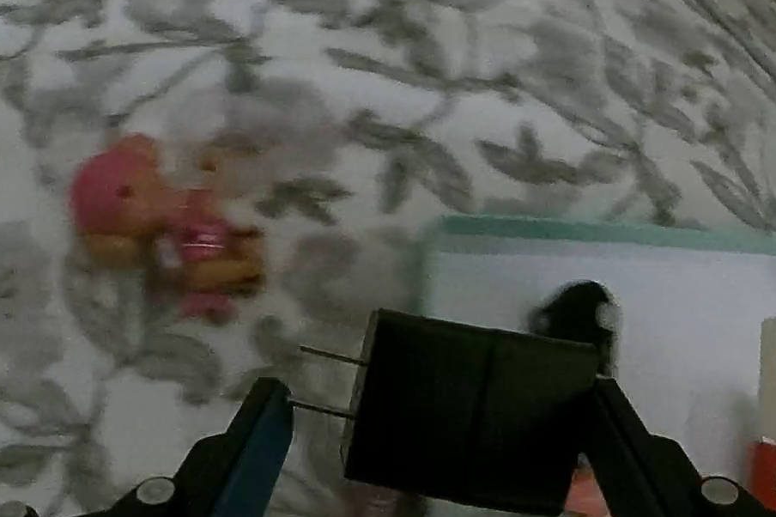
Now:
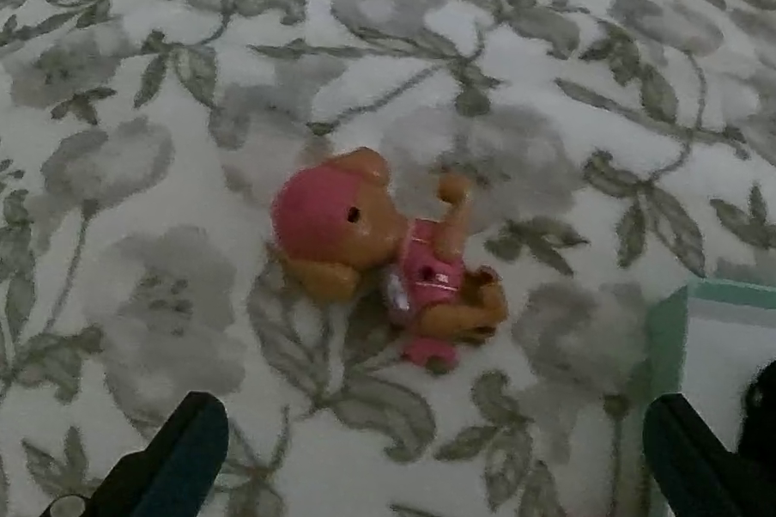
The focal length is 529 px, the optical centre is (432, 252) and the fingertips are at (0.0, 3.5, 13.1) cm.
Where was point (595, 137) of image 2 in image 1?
[358, 98]
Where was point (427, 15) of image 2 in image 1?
[211, 4]
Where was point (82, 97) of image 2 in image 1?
out of view
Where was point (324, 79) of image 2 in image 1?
[116, 75]
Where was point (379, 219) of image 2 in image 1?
[152, 193]
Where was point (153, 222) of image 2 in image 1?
out of view
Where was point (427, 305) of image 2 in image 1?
[194, 263]
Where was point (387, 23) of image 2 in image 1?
[174, 15]
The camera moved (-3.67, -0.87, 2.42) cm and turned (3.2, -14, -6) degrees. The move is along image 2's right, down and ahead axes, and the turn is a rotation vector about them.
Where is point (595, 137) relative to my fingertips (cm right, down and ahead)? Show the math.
Match in image 1: (358, 98)
Lens distortion: too large to triangulate
Depth ~ 20.3 cm
Right of the camera ~ 6.6 cm
Down from the camera ~ -4.6 cm
Offset = (right, down, depth) - fingertips = (6.6, -4.6, 20.3) - (0.0, 3.5, 13.1) = (6.6, -8.1, 7.2) cm
Between the fingers? no
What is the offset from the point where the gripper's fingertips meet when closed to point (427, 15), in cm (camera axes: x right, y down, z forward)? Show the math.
Match in image 1: (211, 4)
Lens distortion: too large to triangulate
Depth ~ 22.4 cm
Right of the camera ~ -0.2 cm
Down from the camera ~ -10.8 cm
Offset = (right, down, depth) - fingertips = (-0.2, -10.8, 22.4) - (0.0, 3.5, 13.1) = (-0.2, -14.3, 9.3) cm
Between the fingers? no
